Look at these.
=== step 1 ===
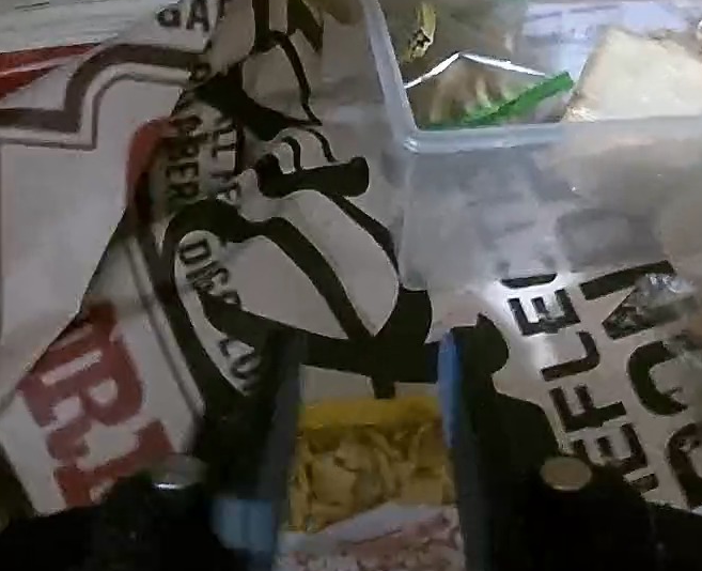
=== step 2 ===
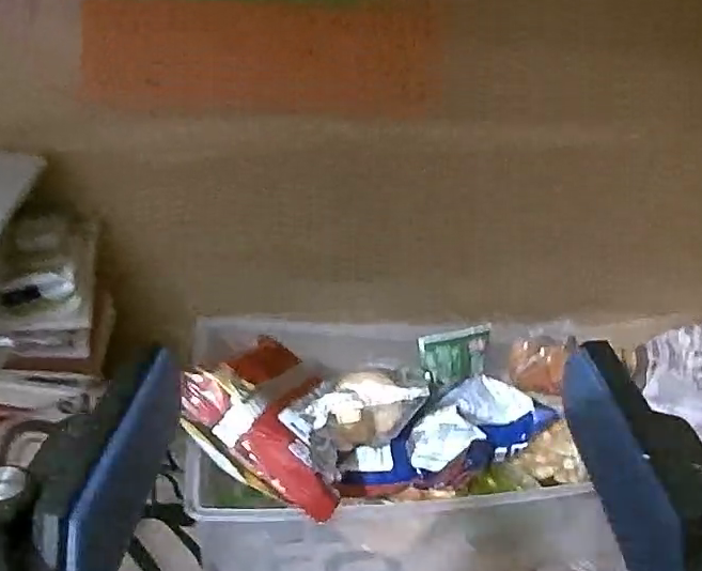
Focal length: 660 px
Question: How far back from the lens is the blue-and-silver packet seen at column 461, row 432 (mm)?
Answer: 314 mm

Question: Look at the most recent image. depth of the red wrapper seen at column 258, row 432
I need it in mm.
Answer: 277 mm

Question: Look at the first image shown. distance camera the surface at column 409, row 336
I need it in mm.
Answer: 215 mm

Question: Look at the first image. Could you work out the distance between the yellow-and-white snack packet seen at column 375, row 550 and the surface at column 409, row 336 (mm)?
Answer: 77 mm

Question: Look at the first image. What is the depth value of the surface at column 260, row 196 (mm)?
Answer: 240 mm

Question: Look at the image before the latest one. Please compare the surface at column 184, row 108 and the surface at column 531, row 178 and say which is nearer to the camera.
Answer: the surface at column 531, row 178

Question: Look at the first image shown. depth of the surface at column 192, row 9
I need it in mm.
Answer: 184 mm

